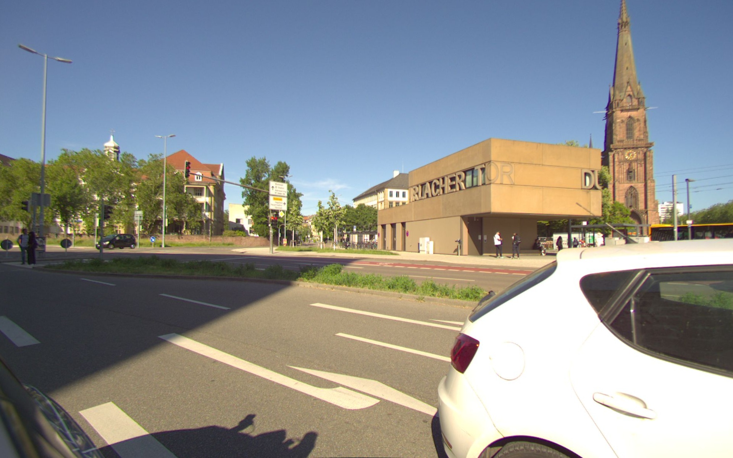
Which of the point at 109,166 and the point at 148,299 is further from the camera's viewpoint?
the point at 109,166

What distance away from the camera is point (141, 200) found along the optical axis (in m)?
75.1

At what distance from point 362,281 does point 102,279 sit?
9.05 metres

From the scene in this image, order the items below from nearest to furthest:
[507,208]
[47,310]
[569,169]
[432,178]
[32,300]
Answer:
[47,310]
[32,300]
[507,208]
[569,169]
[432,178]

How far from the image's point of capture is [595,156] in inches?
1048

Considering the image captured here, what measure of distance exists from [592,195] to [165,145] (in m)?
42.0

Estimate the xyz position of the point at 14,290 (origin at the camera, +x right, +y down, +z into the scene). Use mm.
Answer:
(-9471, 1671, 10419)

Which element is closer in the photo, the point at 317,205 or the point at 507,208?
the point at 507,208

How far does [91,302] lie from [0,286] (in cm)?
586

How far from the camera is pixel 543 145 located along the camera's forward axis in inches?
1004

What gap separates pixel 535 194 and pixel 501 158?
3405 mm

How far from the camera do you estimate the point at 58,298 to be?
911 centimetres

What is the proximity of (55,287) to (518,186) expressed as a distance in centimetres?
2389

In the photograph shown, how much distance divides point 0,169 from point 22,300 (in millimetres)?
88013

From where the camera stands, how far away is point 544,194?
83.3 feet

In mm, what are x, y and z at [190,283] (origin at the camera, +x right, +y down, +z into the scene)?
(-5162, 1653, 11529)

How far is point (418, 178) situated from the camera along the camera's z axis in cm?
3431

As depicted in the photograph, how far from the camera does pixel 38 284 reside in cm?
1174

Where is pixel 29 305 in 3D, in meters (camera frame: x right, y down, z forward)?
(-7.01, 1.61, 8.06)

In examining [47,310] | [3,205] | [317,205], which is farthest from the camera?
[3,205]

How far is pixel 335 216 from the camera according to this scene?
117ft

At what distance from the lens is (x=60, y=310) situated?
758 centimetres

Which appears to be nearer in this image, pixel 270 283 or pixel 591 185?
pixel 270 283
